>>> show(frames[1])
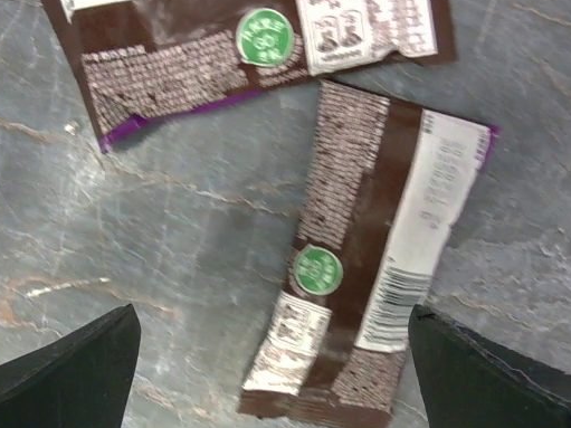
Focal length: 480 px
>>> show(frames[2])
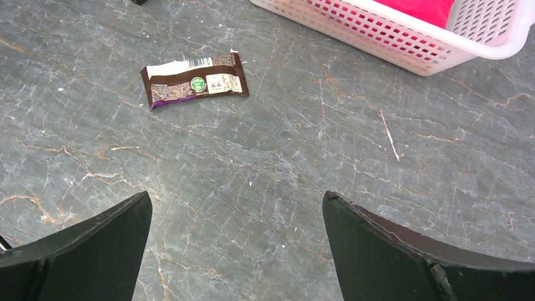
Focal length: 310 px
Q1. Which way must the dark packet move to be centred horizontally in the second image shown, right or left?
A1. right

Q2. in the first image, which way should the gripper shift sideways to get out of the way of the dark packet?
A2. left

